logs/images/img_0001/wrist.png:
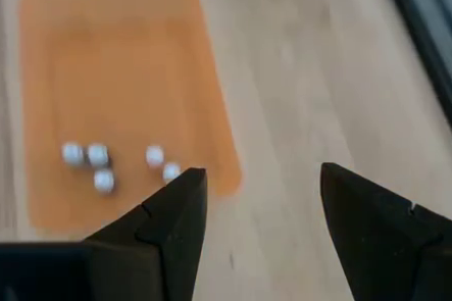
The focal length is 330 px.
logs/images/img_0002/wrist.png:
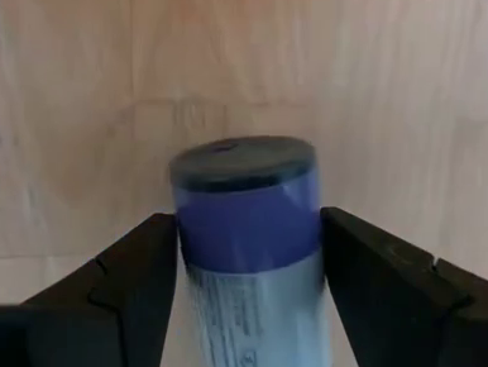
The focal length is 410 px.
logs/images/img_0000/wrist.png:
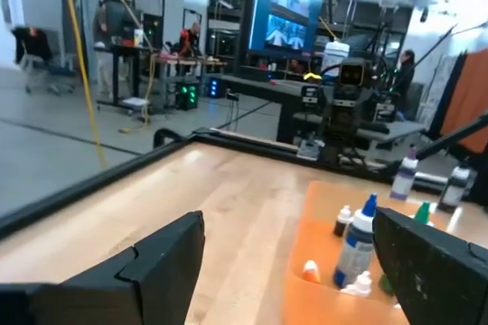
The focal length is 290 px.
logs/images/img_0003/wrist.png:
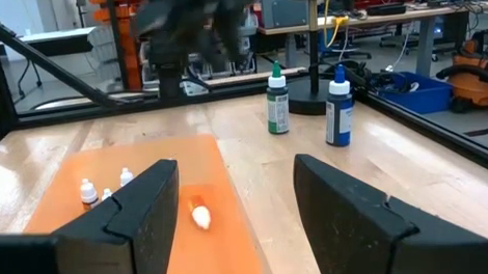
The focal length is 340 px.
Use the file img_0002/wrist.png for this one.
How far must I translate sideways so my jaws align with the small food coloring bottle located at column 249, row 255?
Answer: 2 mm left
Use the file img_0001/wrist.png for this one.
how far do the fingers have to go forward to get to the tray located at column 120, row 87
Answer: 288 mm
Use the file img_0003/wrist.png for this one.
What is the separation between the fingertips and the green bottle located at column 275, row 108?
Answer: 450 mm
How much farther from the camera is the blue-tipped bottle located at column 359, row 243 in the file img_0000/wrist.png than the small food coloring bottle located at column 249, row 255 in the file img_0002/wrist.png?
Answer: 236 mm
